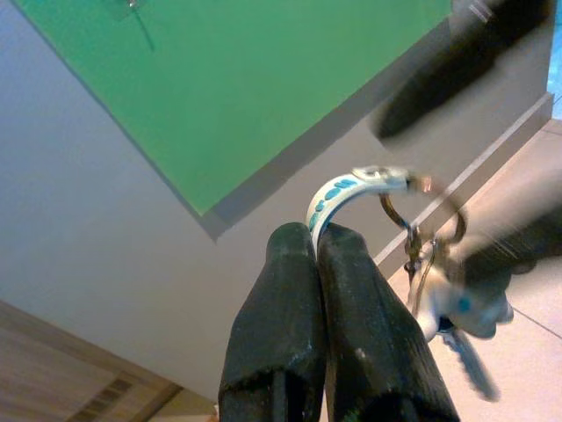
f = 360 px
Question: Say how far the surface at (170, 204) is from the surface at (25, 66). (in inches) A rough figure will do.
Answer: Approximately 10 inches.

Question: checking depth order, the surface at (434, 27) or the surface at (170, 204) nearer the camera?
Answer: The surface at (170, 204).

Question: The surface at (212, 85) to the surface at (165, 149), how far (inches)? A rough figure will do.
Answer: Approximately 4 inches.

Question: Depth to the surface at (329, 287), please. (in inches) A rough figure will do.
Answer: Approximately 3 inches.

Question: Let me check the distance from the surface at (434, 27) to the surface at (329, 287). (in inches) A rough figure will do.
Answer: Approximately 29 inches.

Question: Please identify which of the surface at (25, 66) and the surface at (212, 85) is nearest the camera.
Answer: The surface at (25, 66).

